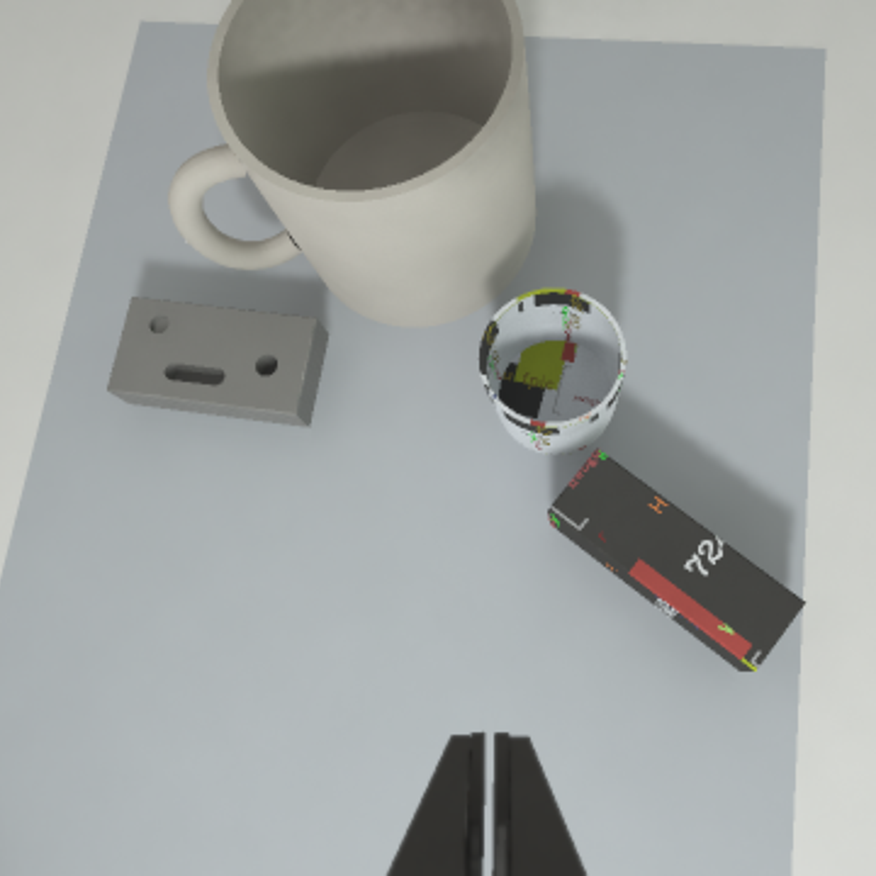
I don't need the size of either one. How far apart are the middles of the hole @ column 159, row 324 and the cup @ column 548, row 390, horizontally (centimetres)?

14.2

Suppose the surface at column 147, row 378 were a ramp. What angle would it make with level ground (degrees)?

0

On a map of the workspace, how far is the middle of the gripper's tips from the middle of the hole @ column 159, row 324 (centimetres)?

18.8

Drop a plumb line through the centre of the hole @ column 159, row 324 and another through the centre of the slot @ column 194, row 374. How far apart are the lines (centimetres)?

2.4

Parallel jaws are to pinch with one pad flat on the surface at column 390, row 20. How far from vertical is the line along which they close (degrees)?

89

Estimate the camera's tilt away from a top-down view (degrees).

17

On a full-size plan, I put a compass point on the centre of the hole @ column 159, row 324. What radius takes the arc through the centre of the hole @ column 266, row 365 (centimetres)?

4.4

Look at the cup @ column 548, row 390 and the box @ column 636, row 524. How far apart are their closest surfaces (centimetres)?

0.6

